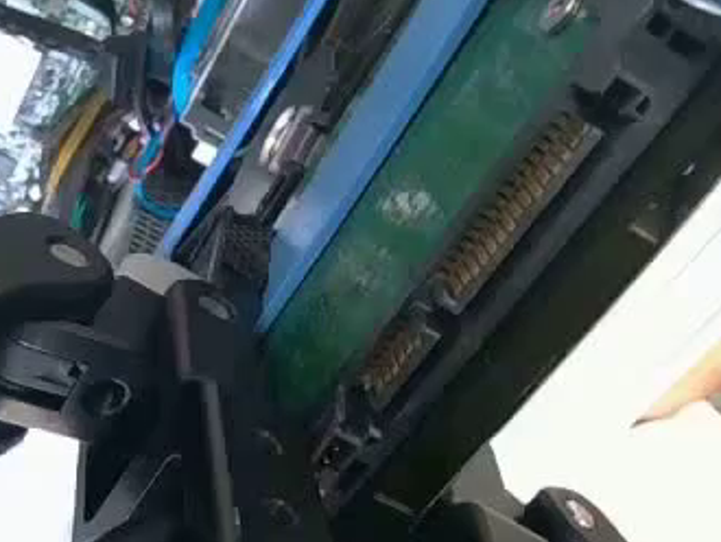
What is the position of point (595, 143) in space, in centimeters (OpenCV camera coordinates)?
(2.3, -1.3, 9.1)

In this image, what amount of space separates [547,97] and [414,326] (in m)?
0.029

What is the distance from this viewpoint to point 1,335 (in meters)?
0.092

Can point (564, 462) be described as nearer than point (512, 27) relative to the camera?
No

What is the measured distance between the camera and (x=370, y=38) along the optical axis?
0.469 ft

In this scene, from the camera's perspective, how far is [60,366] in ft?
0.331

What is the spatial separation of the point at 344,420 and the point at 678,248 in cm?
46.2

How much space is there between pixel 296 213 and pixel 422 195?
0.034 meters

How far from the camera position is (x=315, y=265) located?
122mm

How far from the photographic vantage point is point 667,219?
0.302ft

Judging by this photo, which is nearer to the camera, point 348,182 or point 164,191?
point 348,182

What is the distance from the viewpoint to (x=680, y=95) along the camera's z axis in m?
0.088

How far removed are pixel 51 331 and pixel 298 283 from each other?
0.038 metres

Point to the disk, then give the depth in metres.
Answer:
(431, 226), 0.103 metres

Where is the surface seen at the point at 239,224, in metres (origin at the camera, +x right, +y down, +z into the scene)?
(-0.021, -0.008, 0.146)

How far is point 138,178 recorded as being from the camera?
1.173ft

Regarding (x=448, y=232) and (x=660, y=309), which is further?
(x=660, y=309)

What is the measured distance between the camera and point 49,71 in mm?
412
